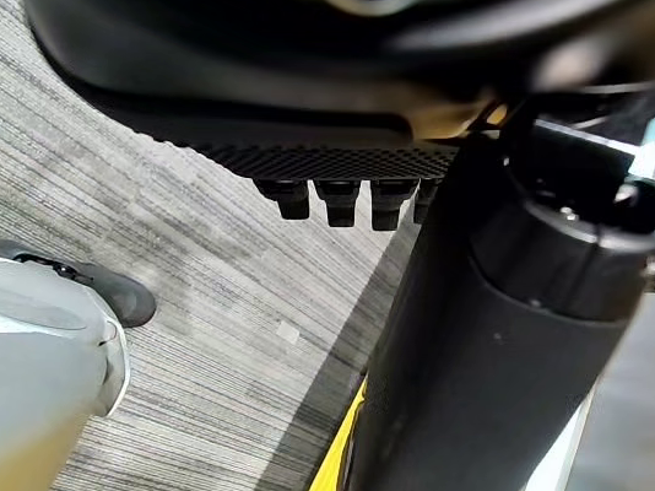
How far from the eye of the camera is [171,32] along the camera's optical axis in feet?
0.17

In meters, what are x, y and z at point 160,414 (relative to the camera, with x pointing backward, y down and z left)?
(-0.580, 0.252, 0.247)

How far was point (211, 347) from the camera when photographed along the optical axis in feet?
2.01

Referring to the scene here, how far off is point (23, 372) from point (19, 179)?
364 millimetres

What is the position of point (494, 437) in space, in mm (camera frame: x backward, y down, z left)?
(-72, 39, -34)

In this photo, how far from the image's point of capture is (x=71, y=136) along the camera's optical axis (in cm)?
51.9

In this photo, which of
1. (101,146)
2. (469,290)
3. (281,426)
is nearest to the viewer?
(469,290)

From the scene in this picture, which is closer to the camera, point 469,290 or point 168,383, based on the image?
point 469,290

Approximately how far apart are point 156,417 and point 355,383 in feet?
1.18

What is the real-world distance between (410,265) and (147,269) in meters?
0.56

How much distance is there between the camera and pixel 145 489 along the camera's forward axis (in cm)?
57.3

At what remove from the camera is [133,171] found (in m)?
0.55

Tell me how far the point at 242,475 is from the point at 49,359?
0.50 metres

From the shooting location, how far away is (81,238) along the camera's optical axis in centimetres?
52.5

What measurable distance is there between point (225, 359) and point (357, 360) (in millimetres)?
269

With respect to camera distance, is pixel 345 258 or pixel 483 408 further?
pixel 345 258

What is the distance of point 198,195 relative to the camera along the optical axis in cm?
59.1

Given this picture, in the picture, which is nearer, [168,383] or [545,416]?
[545,416]

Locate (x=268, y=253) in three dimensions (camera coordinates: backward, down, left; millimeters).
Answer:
(-651, 15, 100)

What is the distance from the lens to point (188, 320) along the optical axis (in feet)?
1.94

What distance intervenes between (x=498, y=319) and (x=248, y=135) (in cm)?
5.2

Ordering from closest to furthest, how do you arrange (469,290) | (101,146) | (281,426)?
(469,290) → (101,146) → (281,426)

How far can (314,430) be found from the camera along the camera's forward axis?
2.346 feet
